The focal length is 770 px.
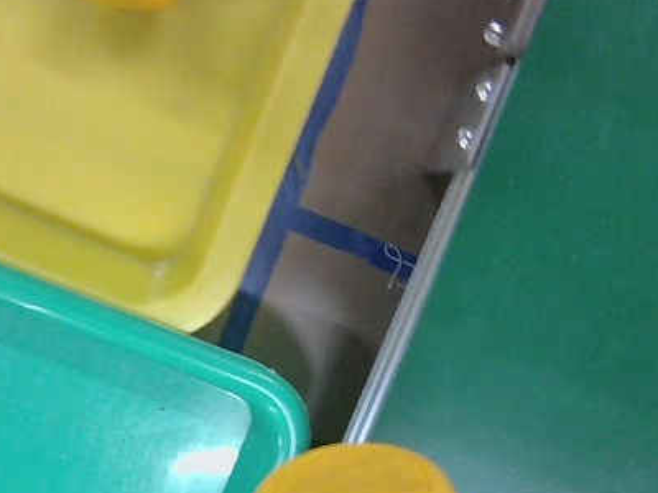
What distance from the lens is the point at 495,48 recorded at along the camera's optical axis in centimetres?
23.3

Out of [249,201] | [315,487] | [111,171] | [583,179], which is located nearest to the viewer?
[315,487]

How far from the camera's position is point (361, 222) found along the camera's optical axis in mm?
296

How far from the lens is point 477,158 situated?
22.7cm

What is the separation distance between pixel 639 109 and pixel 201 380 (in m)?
0.18

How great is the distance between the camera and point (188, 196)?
28.9cm

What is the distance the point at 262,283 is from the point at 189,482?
85 mm

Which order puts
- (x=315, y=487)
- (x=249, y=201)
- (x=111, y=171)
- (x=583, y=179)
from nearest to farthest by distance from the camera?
(x=315, y=487) → (x=583, y=179) → (x=249, y=201) → (x=111, y=171)

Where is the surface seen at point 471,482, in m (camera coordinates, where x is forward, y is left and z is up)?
(0.237, -0.045, -0.074)

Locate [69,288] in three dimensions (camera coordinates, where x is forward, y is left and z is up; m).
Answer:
(0.262, 0.090, -0.015)

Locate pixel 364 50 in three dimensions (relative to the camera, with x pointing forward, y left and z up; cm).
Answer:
(28.9, -1.3, 7.3)

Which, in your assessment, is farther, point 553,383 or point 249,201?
point 249,201

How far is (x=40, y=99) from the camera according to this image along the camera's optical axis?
0.923 ft

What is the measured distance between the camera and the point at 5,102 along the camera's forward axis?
0.920ft

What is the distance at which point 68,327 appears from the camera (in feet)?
0.86

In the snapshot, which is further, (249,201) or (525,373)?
(249,201)

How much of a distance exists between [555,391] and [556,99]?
87mm

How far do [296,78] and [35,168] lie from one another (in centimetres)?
10.5

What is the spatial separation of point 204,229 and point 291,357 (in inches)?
2.50

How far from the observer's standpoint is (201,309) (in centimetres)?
26.6

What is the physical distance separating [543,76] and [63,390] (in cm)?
20.5

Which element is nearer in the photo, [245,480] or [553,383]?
[553,383]

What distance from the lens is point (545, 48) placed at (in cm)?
22.3
